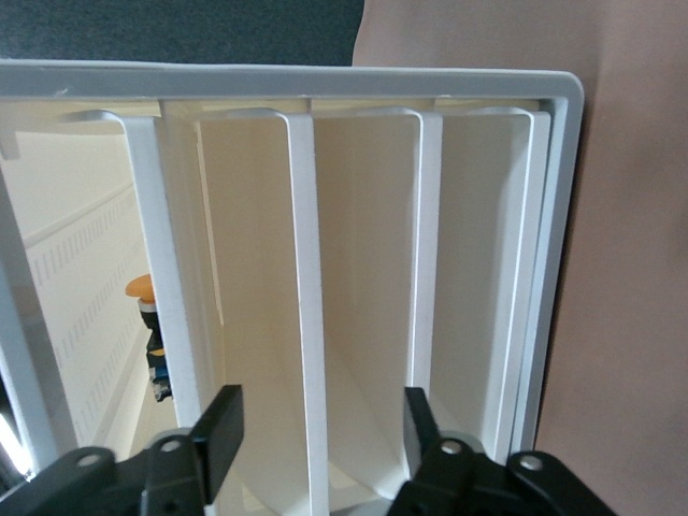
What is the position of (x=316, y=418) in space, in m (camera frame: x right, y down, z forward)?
(-0.018, 0.090, 0.239)

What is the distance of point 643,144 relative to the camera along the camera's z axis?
0.648 feet

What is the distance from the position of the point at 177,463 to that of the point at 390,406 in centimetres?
21.0

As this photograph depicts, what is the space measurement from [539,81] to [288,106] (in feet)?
0.42

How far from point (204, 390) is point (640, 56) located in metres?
0.27

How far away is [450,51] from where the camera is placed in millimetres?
349

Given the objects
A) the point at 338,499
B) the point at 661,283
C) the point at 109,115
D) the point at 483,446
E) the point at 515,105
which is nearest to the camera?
the point at 109,115

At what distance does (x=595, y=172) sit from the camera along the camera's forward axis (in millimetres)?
225

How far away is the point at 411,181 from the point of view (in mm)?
231

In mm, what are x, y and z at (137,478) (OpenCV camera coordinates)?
(-54, 55, 106)

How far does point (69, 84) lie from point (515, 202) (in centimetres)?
23.2

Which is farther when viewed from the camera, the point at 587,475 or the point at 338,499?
the point at 338,499

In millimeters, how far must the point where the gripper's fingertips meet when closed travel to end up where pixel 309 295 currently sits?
65

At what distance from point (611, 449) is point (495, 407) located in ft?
0.25

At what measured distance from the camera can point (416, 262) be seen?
0.23m

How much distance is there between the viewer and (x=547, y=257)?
0.25 meters

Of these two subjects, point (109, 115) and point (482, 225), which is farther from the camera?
point (482, 225)

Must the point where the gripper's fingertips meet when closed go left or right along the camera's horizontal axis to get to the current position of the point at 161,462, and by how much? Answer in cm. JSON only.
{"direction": "left", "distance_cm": 3.7}

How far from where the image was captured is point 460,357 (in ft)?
1.09

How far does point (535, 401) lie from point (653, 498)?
80mm

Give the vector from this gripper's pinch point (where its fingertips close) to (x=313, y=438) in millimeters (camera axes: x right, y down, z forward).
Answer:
(-10, 41, 79)

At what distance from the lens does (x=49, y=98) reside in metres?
0.15

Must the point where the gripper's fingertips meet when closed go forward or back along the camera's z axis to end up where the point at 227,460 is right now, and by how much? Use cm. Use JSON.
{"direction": "back", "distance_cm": 2.6}

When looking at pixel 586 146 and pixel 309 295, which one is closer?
pixel 309 295

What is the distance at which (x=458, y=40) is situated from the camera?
13.30 inches

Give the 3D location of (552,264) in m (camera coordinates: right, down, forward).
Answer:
(0.124, 0.001, 0.251)

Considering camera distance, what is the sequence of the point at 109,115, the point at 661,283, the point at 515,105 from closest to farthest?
the point at 109,115, the point at 661,283, the point at 515,105
